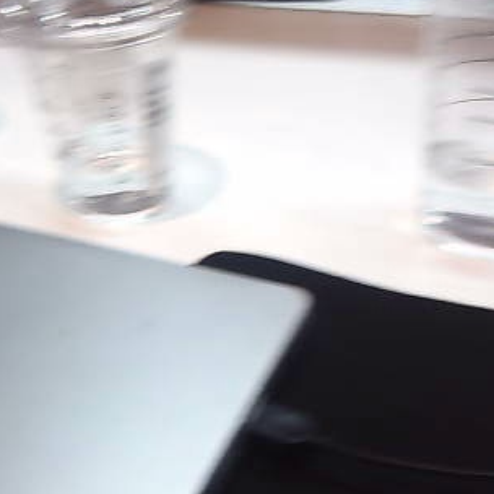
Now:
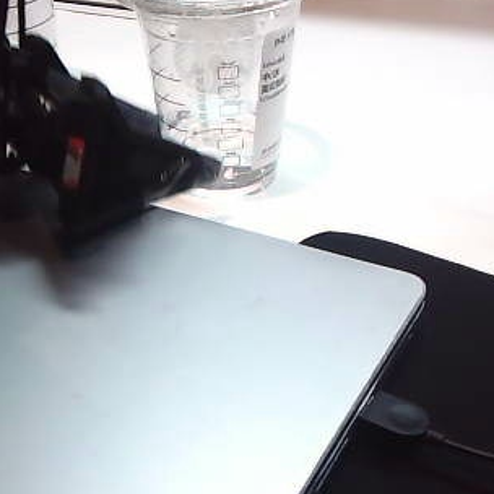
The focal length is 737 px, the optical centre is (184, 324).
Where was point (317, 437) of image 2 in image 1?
[209, 452]
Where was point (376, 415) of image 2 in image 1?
[266, 426]
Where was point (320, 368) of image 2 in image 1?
[212, 384]
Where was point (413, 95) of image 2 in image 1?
[301, 115]
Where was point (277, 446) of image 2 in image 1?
[170, 463]
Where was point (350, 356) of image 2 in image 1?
[239, 371]
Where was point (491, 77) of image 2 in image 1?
[373, 96]
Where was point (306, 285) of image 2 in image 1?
[198, 304]
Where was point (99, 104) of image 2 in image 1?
moved
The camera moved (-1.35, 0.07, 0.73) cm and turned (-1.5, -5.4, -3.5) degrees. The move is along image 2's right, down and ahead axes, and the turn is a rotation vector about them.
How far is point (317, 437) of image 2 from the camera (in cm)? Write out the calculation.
Match in image 1: (209, 452)
Lens distortion: small
With the camera's turn undone = (209, 452) rotated by (1.5, 5.4, 3.5) degrees = (271, 436)
Parallax in x = 271 - 317 = -46 px
Pixels from centre = 271 - 184 = 87 px
Depth = (focal length * move right - pixels from centre * move ahead) / parallax = (737 * (-1.35) - 87 * 0.73) / (-46) = (-994.95 - 63.51) / (-46) = -1058.46 / (-46) = 23.0 cm
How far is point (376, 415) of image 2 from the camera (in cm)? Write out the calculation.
Match in image 1: (266, 426)
Lens distortion: small
With the camera's turn undone = (266, 426) rotated by (1.5, 5.4, 3.5) degrees = (331, 415)
Parallax in x = 331 - 376 = -45 px
Pixels from centre = 331 - 184 = 147 px
Depth = (focal length * move right - pixels from centre * move ahead) / parallax = (737 * (-1.35) - 147 * 0.73) / (-45) = (-994.95 - 107.31) / (-45) = -1102.26 / (-45) = 24.5 cm
